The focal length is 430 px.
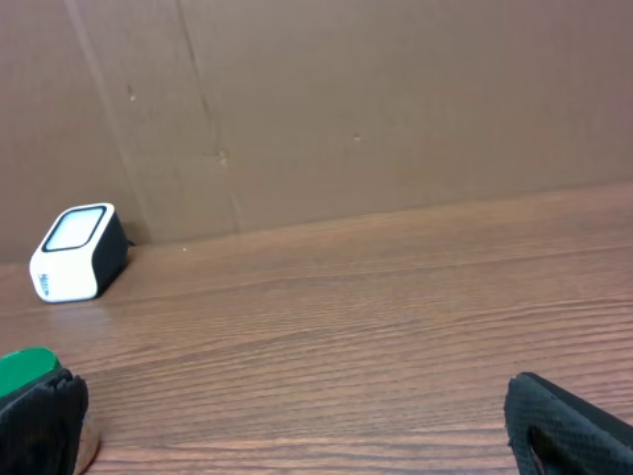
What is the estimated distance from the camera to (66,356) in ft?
1.438

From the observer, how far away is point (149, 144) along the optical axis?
606 millimetres

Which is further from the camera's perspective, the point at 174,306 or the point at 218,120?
the point at 218,120

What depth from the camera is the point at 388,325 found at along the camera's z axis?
0.399 meters

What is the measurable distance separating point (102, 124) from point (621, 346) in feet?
2.123

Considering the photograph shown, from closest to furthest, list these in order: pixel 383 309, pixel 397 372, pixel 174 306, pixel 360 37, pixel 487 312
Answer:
1. pixel 397 372
2. pixel 487 312
3. pixel 383 309
4. pixel 174 306
5. pixel 360 37

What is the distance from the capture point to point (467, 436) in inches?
11.19

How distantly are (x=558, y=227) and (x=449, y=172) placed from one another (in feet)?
0.519

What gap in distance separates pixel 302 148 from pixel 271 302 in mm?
237

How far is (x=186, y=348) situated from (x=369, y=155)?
0.351 metres

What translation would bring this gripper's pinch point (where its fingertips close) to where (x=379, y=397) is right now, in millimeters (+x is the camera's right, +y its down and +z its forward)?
(50, 86, 229)

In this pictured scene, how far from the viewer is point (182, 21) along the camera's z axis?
0.529m

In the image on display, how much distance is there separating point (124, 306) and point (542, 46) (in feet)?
1.967

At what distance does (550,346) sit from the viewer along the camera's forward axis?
343 mm

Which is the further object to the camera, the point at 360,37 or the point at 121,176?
the point at 121,176

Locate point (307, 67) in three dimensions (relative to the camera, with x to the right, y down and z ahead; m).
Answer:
(-0.011, -0.218, 0.549)

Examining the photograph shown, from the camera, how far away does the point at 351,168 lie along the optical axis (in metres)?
0.606

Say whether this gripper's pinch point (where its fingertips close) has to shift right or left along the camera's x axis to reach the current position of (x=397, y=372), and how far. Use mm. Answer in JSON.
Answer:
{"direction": "right", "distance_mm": 68}

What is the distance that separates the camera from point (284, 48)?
1.771ft

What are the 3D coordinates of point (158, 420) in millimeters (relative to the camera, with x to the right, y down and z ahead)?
(-127, 147, 339)

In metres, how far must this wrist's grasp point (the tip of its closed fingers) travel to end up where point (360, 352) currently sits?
0.288

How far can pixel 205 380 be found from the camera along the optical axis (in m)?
0.373

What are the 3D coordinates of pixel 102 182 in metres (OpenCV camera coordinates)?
(-0.326, -0.083, 0.637)

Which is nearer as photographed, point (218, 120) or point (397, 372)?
point (397, 372)

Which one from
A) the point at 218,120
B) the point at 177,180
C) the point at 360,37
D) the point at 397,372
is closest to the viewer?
the point at 397,372

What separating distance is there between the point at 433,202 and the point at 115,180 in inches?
18.63

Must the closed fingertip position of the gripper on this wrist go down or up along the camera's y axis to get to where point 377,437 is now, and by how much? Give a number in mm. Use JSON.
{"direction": "down", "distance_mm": 102}
